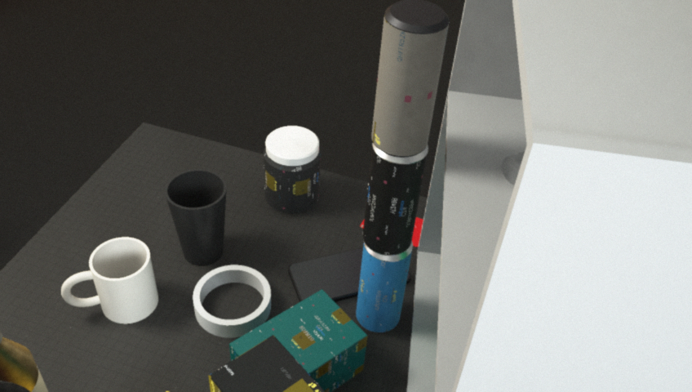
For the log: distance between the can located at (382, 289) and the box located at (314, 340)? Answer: The real-world distance between the can located at (382, 289) and the box located at (314, 340) is approximately 94 mm.
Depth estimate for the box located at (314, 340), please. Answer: The depth at the box located at (314, 340) is 712 mm.
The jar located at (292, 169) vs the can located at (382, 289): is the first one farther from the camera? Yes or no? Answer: Yes.
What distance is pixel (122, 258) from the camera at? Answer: The range from the camera to pixel (122, 258) is 809 mm.
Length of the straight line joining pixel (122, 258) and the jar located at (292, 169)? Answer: From pixel (122, 258) to the jar located at (292, 169) it is 238 mm.
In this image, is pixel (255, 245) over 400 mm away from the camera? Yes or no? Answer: Yes.
